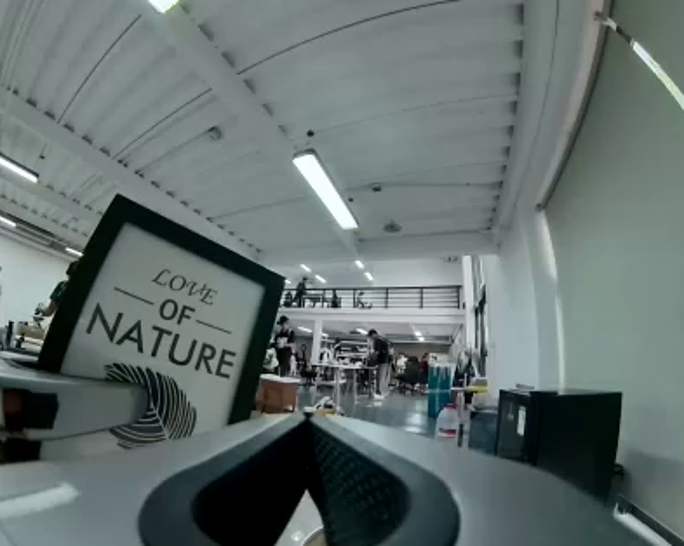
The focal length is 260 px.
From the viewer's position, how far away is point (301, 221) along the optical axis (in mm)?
3541

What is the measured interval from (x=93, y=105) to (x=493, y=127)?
11.030 ft

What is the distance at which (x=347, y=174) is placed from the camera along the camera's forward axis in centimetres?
253.8

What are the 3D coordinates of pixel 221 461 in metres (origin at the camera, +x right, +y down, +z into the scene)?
(-0.034, 0.056, 0.062)

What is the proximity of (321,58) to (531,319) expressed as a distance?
2551 mm

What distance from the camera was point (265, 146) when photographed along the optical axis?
6.805ft

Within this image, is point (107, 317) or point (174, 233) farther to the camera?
point (174, 233)

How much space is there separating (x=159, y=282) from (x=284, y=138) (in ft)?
7.454

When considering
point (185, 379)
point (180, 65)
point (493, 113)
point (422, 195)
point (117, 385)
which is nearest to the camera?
point (117, 385)

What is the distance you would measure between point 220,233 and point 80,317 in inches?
165.59

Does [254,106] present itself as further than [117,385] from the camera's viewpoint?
Yes

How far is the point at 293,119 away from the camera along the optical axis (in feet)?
6.250

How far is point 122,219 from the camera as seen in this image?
0.143 m

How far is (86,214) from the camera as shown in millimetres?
3214

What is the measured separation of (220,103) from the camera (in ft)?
5.604

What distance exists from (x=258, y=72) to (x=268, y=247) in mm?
3193

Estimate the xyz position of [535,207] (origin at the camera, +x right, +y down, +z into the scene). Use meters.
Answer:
(1.825, -0.617, 2.201)

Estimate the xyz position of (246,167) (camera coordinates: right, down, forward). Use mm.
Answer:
(-957, -1090, 2472)

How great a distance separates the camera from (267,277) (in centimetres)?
21.7

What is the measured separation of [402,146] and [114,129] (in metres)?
2.706

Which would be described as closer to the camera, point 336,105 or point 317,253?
point 336,105

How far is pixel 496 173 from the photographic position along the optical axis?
229.7 centimetres

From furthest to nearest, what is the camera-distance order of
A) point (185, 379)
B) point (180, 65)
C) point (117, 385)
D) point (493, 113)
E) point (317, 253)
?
point (317, 253) → point (493, 113) → point (180, 65) → point (185, 379) → point (117, 385)
